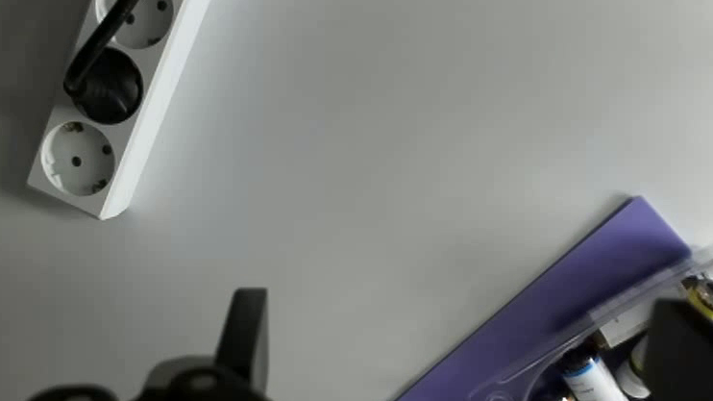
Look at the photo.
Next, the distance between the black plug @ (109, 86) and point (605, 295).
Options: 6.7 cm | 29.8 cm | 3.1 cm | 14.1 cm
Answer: 29.8 cm
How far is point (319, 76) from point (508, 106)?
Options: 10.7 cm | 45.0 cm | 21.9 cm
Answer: 10.7 cm
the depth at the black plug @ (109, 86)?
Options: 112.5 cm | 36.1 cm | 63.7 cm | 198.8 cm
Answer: 36.1 cm
